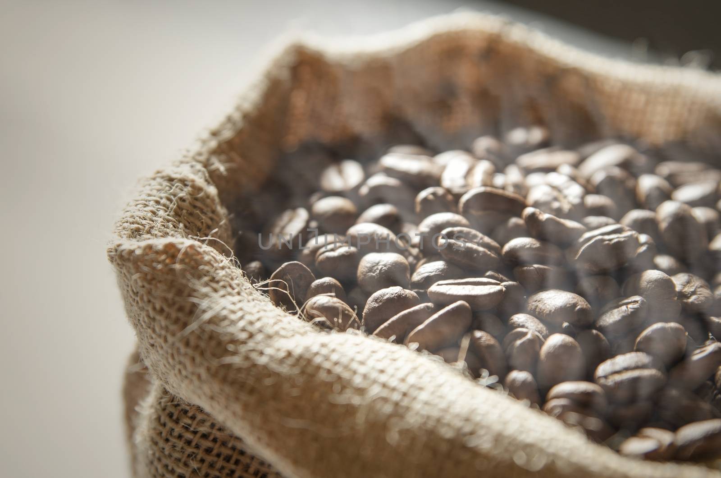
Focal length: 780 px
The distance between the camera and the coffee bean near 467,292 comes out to 115 mm.
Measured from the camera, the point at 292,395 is 101 mm away.
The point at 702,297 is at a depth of 120 mm.
